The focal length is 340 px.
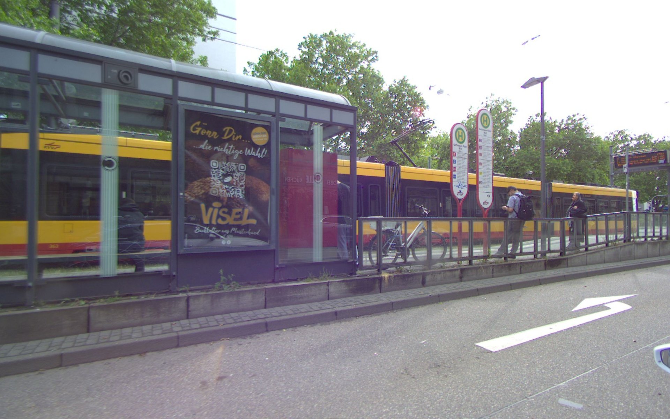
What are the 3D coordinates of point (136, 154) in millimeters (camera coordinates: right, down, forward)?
(-5320, -1453, 9099)

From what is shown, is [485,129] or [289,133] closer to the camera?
[289,133]

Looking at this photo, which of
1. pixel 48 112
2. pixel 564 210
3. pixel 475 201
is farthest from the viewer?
pixel 564 210

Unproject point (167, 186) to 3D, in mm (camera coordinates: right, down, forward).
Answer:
(-2139, -303, 4317)

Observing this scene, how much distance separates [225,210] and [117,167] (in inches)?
53.3

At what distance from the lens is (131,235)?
441 centimetres

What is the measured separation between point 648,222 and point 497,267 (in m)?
8.79

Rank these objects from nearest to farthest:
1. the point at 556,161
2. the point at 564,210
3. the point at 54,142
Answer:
the point at 54,142 < the point at 564,210 < the point at 556,161

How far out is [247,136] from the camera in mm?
4887

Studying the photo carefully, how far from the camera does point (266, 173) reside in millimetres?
4960

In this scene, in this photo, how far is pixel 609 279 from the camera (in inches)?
302

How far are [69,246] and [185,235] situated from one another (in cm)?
596

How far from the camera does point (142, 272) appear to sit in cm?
551

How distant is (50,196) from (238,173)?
2.11 m

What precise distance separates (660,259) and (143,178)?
1670 cm

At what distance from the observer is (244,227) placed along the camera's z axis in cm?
494

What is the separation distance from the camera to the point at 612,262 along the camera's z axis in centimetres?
920

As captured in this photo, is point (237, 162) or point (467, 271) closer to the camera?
point (237, 162)

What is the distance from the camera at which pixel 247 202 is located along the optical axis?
4978mm

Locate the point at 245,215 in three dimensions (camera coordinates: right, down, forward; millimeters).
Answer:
(-1316, 44, 4918)

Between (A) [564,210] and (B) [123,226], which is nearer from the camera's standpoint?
(B) [123,226]

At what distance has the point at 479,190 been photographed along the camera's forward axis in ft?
25.0

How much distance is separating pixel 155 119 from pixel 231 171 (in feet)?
7.09
